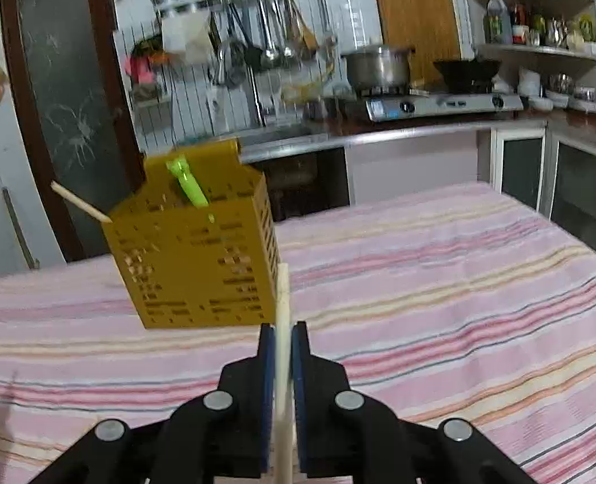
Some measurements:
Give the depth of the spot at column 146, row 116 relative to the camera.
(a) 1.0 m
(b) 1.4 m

b

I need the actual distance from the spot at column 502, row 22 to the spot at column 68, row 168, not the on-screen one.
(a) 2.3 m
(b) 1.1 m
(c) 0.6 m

a

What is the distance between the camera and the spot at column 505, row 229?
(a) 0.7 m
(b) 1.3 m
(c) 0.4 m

c

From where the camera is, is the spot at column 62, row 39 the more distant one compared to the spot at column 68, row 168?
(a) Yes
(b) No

b

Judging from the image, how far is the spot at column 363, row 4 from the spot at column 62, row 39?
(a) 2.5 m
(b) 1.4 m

b

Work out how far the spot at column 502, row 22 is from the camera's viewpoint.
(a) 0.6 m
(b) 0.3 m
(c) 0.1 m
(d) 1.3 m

d

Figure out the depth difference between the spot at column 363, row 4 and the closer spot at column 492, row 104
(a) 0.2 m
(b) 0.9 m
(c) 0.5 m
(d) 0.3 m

a

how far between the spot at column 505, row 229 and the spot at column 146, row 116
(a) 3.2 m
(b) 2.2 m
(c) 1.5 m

c

